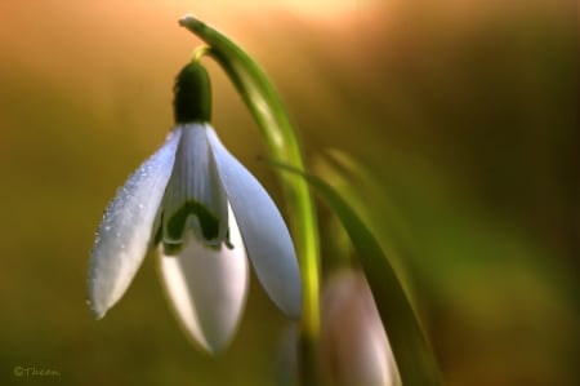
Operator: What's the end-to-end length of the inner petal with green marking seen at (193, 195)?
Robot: Looks like 1.3 cm.
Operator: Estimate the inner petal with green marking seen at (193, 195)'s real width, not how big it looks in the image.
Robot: Probably around 0.6 cm.
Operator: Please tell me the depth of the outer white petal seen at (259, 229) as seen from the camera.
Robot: Depth: 12.2 cm.
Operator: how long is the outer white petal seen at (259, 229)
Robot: Roughly 2.1 cm.
